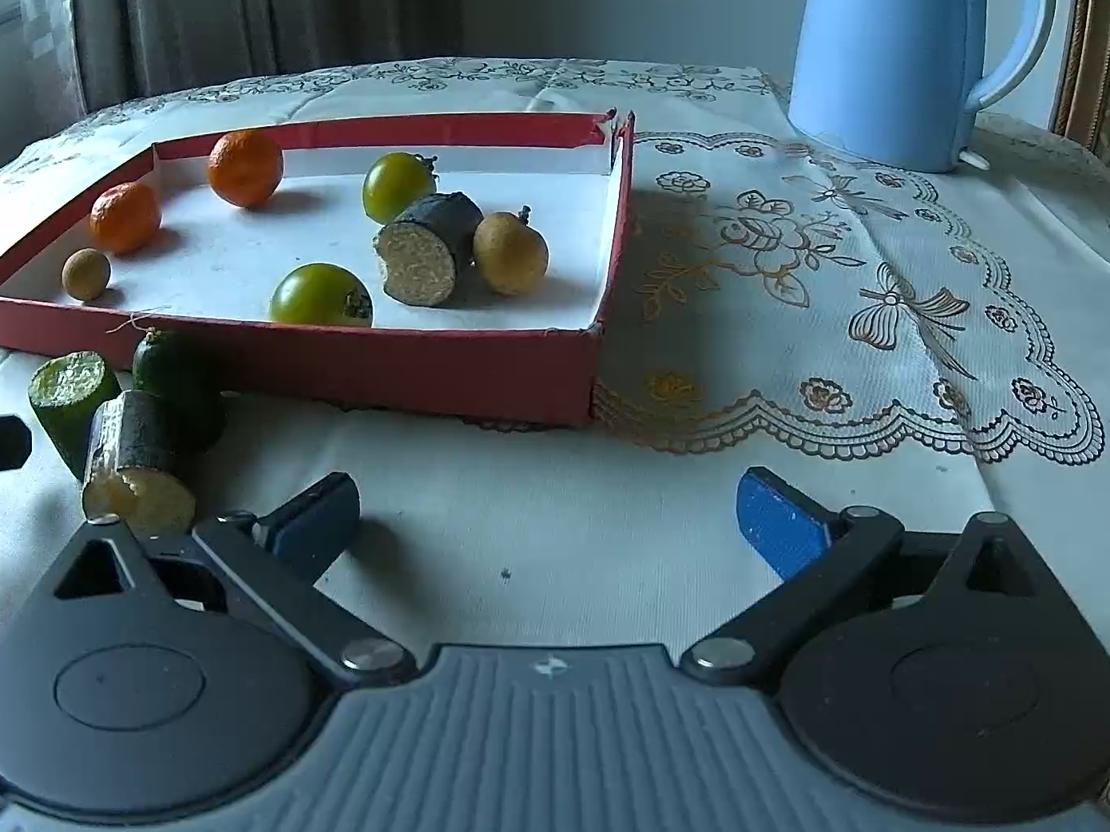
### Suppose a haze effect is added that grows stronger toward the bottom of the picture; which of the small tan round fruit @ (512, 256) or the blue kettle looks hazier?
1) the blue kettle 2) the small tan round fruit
2) the small tan round fruit

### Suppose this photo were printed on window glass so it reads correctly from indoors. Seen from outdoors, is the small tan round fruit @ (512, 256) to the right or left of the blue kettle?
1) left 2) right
2) right

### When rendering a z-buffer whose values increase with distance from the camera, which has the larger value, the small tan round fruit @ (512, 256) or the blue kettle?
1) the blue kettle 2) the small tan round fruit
1) the blue kettle

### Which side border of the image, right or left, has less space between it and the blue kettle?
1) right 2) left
1) right

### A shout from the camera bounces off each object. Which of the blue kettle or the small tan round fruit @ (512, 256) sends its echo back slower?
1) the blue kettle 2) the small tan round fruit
1) the blue kettle

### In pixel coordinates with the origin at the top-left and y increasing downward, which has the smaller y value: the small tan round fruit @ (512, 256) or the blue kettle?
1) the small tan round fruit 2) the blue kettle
2) the blue kettle

